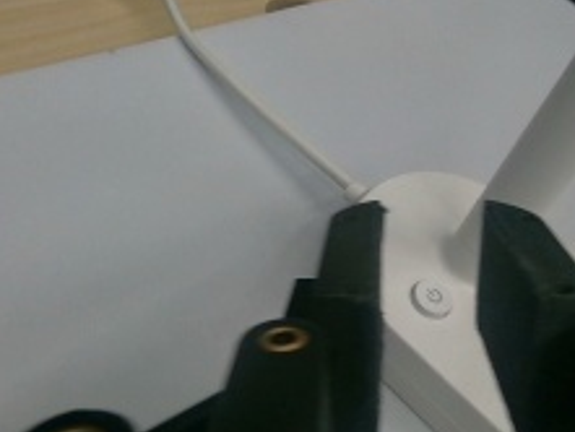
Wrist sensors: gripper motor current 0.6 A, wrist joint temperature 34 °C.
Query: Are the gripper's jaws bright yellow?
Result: No, they're black.
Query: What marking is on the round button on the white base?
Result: It has a power symbol, a broken circle with a short line at the gap.
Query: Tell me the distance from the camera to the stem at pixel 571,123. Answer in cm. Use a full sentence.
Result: The camera sees the stem at pixel 571,123 at a depth of 15.3 centimetres.
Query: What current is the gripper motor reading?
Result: The gripper motor current reads 0.6 A.
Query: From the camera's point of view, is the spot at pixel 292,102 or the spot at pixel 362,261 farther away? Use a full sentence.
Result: Out of the spot at pixel 362,261 and the spot at pixel 292,102, the one further from the camera is the spot at pixel 292,102.
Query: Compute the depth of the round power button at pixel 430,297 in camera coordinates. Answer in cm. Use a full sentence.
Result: From where the picture was taken, the round power button at pixel 430,297 is about 20.2 centimetres away.
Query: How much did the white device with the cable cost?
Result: The photo can't tell us what the white device cost.
